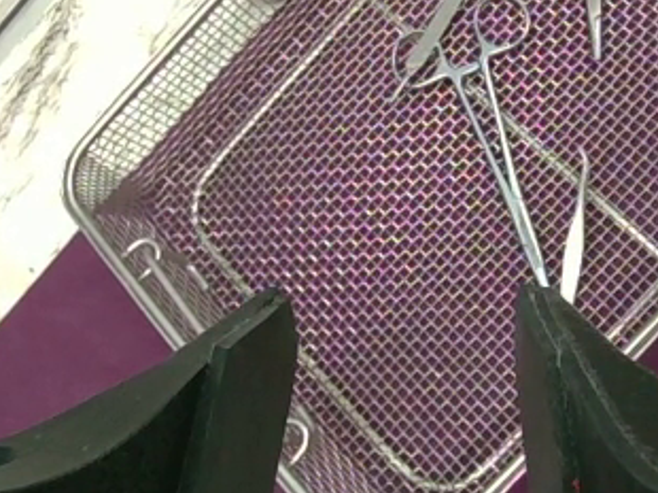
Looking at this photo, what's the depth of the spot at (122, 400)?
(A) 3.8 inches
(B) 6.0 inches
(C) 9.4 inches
(A)
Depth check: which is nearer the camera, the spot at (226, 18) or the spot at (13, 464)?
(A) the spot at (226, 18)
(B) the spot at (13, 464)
(B)
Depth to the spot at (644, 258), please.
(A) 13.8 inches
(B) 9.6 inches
(A)
